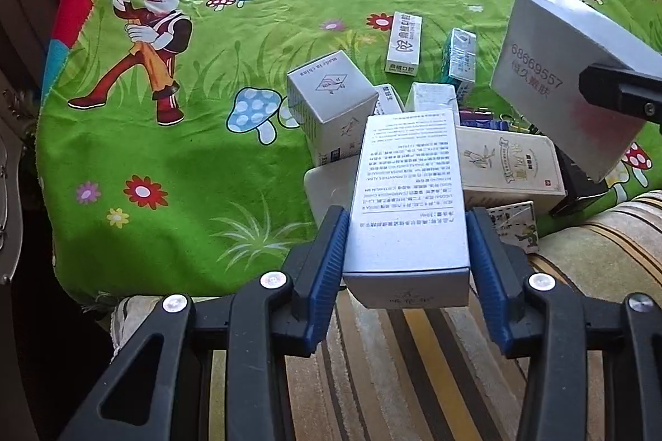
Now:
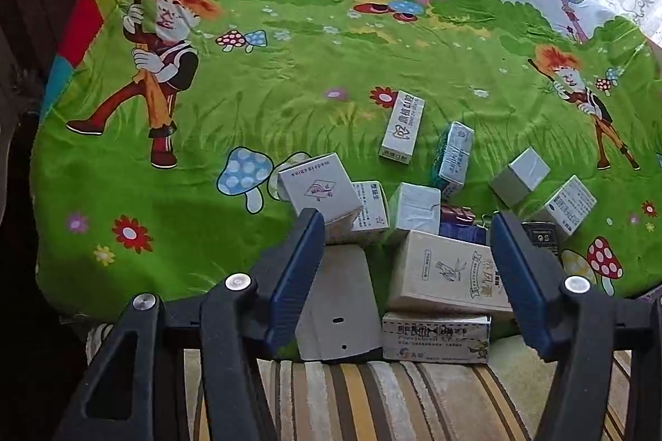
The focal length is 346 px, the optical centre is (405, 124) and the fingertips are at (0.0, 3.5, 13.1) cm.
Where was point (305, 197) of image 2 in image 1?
[317, 91]
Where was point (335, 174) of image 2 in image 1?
[346, 68]
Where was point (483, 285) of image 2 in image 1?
[517, 169]
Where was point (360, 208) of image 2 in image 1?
[375, 103]
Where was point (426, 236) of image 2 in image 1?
[450, 127]
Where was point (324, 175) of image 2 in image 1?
[334, 70]
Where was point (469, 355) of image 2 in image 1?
[520, 244]
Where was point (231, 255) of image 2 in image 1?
[249, 190]
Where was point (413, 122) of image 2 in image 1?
[414, 36]
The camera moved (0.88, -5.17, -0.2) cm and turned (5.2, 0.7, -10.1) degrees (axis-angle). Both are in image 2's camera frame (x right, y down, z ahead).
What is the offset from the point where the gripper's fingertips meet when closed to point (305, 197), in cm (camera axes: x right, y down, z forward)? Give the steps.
In image 1: (317, 91)
Lens distortion: small
Without the rotation = (317, 91) rotated by (-5.2, -0.7, 10.1) degrees = (317, 107)
Shift in y = 107 − 197 = -90 px
Pixels from centre = 107 − 124 = -17 px
Depth = (focal length × move down − pixels from centre × move ahead) / shift = (346 × (-5.17) − (-17) × (-0.2)) / (-90) = (-1788.82 − 3.4) / (-90) = -1792.22 / (-90) = 19.9 cm
Right of the camera ≈ -6.0 cm
Down from the camera ≈ 4.4 cm
From the fingertips = (right, down, depth) − fingertips = (-6.0, 4.4, 19.9) − (0.0, 3.5, 13.1) = (-6.0, 0.9, 6.8) cm
Between the fingers? no
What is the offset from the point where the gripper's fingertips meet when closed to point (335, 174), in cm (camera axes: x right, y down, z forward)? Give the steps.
In image 1: (346, 68)
Lens distortion: small
Without the rotation = (346, 68) rotated by (-5.2, -0.7, 10.1) degrees = (350, 90)
Shift in y = 90 − 174 = -84 px
Pixels from centre = 90 − 124 = -34 px
Depth = (focal length × move down − pixels from centre × move ahead) / shift = (346 × (-5.17) − (-34) × (-0.2)) / (-84) = (-1788.82 − 6.8) / (-84) = -1795.62 / (-84) = 21.4 cm
Right of the camera = (x − centre x) × depth / focal length = (335 − 405) × 21.4 / 346 = -4.3 cm
Down from the camera = (y − centre y) × depth / focal length = (174 − 124) × 21.4 / 346 = 3.1 cm
From the fingertips = (right, down, depth) − fingertips = (-4.3, 3.1, 21.4) − (0.0, 3.5, 13.1) = (-4.3, -0.4, 8.3) cm
Between the fingers? no
